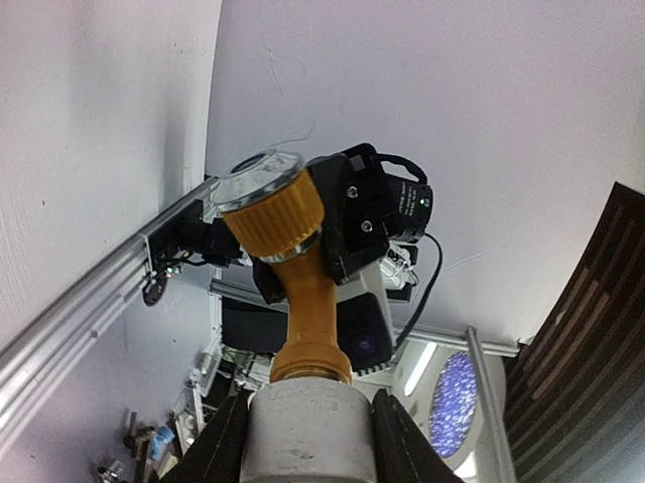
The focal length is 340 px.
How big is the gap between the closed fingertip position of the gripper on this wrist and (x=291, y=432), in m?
0.02

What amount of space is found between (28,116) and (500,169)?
80.3cm

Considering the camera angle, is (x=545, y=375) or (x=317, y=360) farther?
(x=545, y=375)

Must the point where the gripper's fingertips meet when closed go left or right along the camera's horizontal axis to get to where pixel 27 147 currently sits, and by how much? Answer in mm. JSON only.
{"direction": "left", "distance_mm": 293}

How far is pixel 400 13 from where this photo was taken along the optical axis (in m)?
0.56

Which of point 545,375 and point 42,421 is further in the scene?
point 545,375

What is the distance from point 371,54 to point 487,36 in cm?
24.3

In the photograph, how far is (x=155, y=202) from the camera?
55.9 centimetres

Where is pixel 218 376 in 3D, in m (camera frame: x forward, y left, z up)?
(1.698, 0.518, -0.763)

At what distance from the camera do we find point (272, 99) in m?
0.68

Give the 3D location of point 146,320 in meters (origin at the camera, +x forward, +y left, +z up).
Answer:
(0.578, 0.314, -0.159)

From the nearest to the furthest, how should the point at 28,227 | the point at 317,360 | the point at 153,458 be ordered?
the point at 317,360, the point at 28,227, the point at 153,458

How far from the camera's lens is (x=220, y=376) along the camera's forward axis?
1.70m

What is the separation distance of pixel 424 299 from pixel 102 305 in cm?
70.4

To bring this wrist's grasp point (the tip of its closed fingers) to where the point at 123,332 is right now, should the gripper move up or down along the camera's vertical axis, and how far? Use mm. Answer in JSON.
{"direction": "down", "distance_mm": 111}

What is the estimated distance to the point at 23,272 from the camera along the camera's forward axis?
0.28 metres

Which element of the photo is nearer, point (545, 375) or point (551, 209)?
point (551, 209)

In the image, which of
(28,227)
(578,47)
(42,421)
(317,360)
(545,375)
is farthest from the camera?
(545,375)

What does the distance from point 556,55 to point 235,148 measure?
73.8 centimetres

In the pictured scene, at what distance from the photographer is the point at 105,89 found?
0.35 meters

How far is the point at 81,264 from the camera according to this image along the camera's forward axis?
388mm

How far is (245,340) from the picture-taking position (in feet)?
5.43

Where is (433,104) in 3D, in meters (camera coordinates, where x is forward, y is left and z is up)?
(0.629, -0.241, 0.265)

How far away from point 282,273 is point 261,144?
2.105ft

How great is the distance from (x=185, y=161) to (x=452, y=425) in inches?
132.29

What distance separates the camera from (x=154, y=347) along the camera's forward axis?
625 mm

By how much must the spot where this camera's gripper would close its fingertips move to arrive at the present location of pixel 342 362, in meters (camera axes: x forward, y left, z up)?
(0.013, -0.009, 0.010)
